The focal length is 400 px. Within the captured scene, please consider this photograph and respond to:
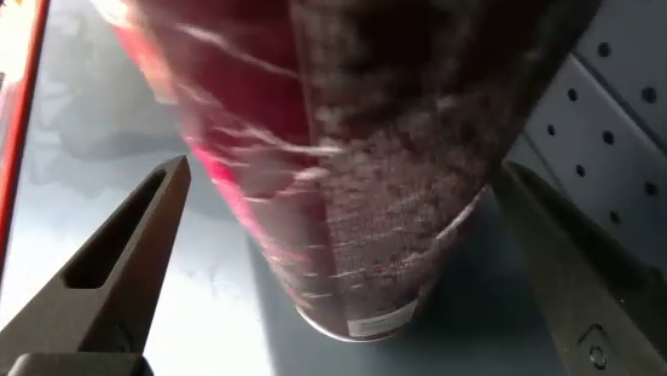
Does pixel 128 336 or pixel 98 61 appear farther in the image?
pixel 98 61

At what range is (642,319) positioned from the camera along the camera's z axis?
72 mm

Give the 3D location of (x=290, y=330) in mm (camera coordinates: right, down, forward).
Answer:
(-20, 67, 185)

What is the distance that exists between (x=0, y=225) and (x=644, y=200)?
32.2 centimetres

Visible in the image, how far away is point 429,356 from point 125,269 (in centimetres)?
14.3

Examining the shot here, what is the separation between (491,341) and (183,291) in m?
0.148

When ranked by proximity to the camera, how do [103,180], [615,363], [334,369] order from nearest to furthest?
[615,363] → [334,369] → [103,180]

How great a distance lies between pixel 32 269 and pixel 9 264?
0.59 inches

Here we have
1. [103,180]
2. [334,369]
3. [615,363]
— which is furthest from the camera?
[103,180]

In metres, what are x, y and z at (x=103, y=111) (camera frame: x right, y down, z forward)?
(-0.155, -0.051, 0.257)

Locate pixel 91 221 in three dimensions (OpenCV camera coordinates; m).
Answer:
(-0.139, 0.019, 0.219)

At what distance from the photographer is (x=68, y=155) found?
242 mm

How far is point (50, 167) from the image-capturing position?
238 millimetres

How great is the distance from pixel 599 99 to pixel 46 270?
0.280 metres

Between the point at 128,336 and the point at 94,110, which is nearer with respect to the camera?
the point at 128,336

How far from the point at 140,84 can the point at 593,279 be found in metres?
0.278

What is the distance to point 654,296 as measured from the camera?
0.077 meters

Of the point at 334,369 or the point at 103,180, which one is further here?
the point at 103,180

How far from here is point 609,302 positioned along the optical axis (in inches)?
3.03

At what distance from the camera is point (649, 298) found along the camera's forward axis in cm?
7.6

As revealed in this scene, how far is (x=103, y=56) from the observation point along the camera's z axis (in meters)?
0.284

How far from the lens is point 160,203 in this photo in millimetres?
98

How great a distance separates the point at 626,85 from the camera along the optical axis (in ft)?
0.502
